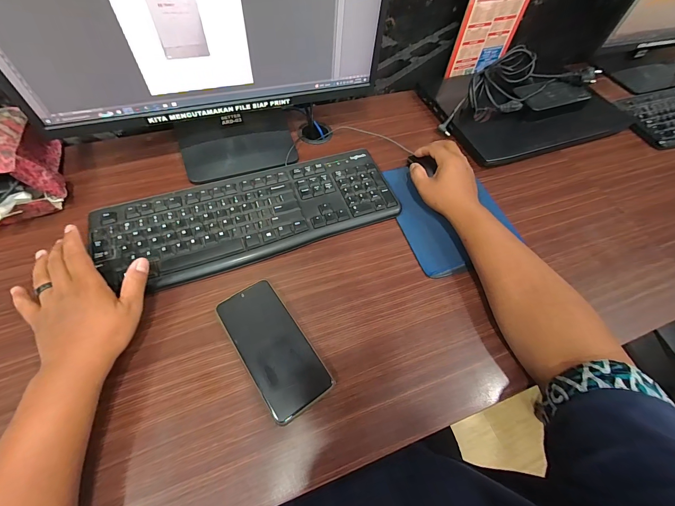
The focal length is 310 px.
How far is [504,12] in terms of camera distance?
2.004 ft

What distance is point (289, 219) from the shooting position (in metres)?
0.46

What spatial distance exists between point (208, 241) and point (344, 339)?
0.759 ft

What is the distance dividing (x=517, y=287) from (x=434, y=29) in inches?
21.76

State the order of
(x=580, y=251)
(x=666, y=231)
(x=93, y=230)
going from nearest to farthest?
(x=93, y=230), (x=580, y=251), (x=666, y=231)

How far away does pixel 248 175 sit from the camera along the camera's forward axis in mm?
492

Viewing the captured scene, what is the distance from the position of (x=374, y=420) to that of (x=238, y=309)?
209 millimetres

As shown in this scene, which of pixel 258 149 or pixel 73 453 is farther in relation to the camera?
pixel 258 149

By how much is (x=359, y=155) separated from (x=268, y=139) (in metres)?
0.17

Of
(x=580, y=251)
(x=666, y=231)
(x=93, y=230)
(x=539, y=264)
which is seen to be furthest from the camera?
(x=666, y=231)

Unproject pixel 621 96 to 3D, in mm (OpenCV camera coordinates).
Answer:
(680, -375, 734)

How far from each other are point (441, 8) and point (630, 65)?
1.964 ft

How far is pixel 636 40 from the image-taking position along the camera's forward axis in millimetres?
657

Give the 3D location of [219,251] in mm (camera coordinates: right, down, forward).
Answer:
(-164, -2, 425)

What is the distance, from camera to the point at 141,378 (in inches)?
13.89

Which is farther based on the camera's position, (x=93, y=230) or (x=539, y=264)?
(x=93, y=230)

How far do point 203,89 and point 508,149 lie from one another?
57.7 centimetres

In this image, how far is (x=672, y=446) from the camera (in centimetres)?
23.4

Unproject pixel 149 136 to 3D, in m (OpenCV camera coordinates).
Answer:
(-0.338, -0.209, 0.554)

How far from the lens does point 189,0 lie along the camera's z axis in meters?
0.36

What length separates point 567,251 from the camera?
0.49 metres

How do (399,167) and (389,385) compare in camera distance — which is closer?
(389,385)

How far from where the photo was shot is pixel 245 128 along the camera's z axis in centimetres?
55.3
